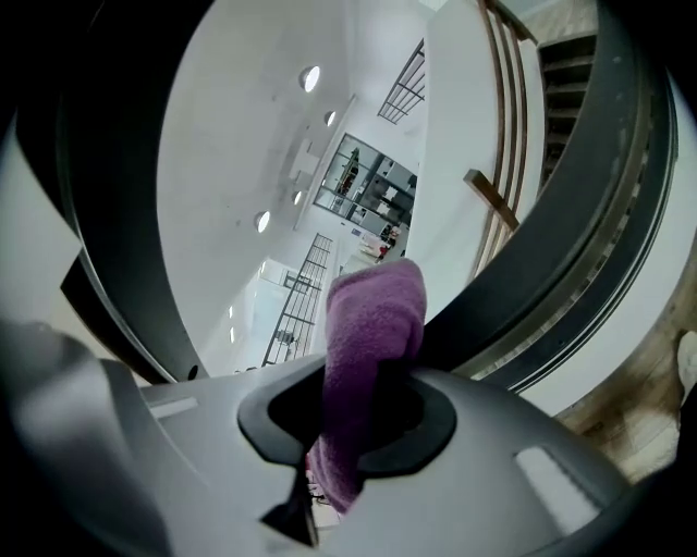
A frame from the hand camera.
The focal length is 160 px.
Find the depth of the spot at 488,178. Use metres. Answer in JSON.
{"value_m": 1.2}

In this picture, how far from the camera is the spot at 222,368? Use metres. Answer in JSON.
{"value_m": 5.2}

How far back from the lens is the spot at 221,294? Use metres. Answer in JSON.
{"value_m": 3.0}

